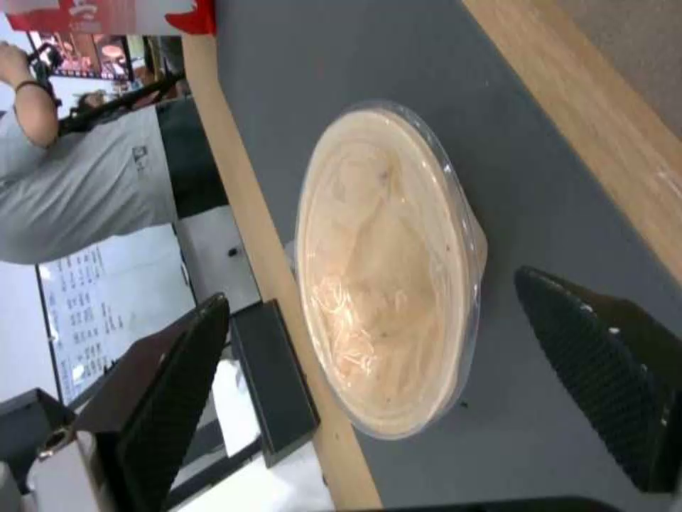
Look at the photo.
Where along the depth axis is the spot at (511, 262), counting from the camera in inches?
I'd say 8 inches.
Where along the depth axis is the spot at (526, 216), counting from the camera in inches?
I'd say 8 inches.
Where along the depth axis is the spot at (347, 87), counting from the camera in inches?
I'd say 12 inches.
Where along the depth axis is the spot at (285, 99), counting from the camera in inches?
I'd say 17 inches.
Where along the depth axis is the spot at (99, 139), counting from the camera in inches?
I'd say 46 inches.
